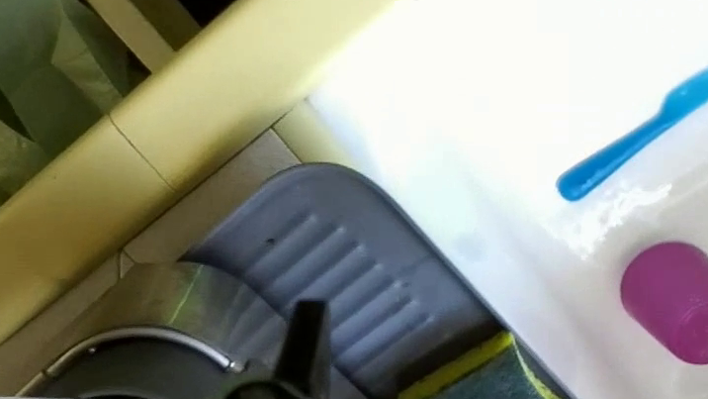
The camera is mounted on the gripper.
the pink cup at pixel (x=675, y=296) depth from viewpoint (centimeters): 51
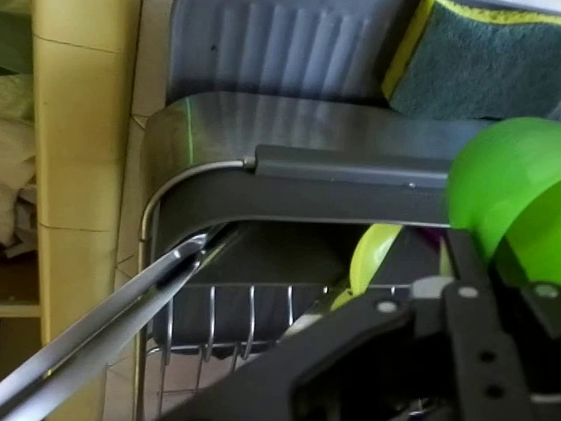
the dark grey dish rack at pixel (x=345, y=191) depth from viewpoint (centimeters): 30
